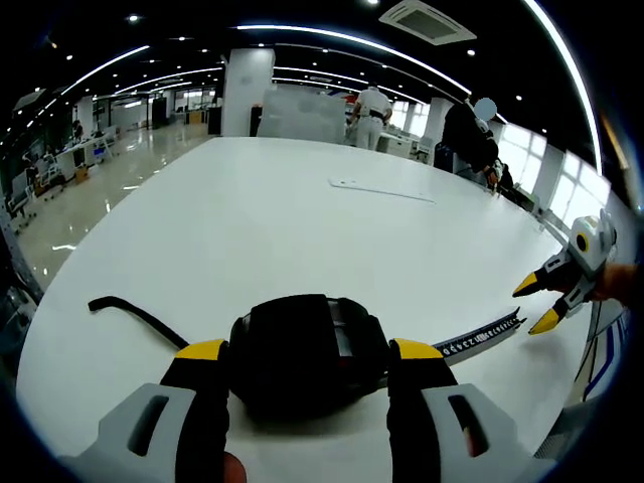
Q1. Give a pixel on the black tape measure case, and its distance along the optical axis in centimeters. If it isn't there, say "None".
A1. <307, 350>, 7.4 cm

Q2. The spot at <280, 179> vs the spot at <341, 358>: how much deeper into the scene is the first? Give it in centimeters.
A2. Approximately 36.9 cm.

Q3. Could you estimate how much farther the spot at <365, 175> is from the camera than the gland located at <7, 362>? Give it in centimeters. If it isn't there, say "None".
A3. None

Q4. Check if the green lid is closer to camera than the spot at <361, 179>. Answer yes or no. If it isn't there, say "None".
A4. None

